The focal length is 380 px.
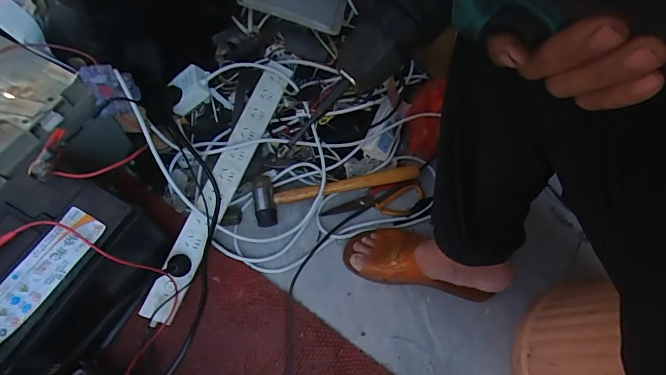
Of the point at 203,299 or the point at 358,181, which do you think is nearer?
the point at 203,299

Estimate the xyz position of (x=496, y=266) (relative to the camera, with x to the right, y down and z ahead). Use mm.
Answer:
(239, 115, 561)

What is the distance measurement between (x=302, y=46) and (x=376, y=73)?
0.554 metres

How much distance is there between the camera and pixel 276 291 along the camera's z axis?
656mm

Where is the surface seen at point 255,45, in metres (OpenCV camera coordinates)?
(-0.160, -0.293, 0.794)

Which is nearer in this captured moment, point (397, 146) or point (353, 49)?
point (353, 49)

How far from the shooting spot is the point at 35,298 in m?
0.446

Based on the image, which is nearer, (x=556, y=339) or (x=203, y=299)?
(x=556, y=339)

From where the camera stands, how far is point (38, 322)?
0.455m

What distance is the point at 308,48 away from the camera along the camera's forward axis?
2.435 ft

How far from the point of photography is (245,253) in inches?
26.76

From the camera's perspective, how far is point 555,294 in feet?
2.148

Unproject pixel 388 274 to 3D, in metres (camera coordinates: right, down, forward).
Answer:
(0.093, 0.145, 0.643)

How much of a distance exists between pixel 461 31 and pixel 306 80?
56.5cm

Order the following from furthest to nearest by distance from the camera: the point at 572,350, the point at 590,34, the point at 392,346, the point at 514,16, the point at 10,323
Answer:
the point at 392,346 → the point at 572,350 → the point at 10,323 → the point at 514,16 → the point at 590,34

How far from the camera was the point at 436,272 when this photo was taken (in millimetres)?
610

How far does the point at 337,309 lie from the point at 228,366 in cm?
19.6

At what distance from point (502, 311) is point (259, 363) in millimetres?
424

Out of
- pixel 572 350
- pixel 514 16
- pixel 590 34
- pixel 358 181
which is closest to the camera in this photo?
pixel 590 34

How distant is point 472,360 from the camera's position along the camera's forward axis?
64.3 centimetres

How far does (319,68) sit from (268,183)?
239mm

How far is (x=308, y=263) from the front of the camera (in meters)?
0.688

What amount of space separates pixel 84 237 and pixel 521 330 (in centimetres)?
67.9
